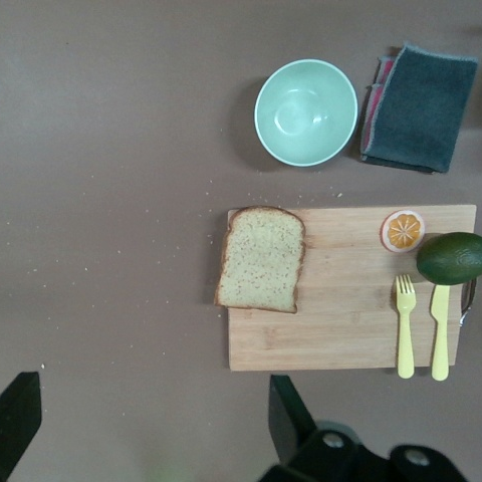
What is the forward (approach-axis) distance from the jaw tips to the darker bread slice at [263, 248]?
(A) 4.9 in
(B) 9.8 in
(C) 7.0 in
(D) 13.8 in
D
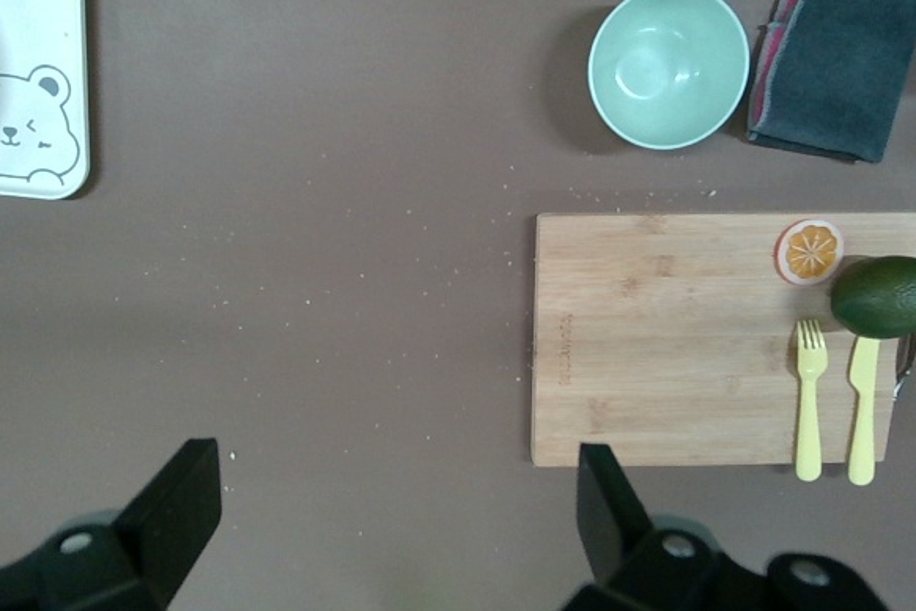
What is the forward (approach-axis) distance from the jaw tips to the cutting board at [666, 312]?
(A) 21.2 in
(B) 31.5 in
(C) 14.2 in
C
